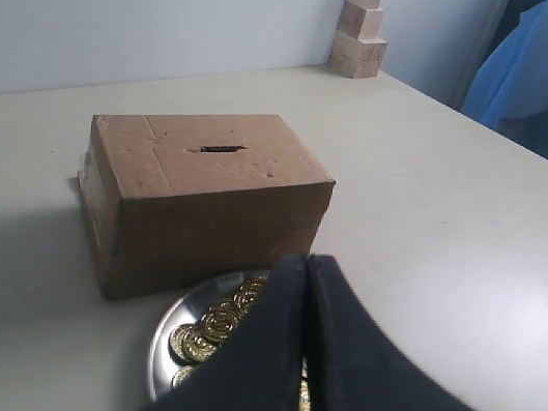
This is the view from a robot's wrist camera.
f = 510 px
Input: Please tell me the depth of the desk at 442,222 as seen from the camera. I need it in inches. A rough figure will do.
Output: 26 inches.
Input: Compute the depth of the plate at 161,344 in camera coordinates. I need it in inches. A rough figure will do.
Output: 15 inches.
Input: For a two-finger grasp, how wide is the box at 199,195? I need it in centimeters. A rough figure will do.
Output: 16 centimeters.
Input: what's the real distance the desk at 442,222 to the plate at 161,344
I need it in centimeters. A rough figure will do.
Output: 39 centimeters.
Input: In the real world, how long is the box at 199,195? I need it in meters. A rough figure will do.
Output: 0.22 meters.
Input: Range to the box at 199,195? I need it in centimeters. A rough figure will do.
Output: 40 centimeters.
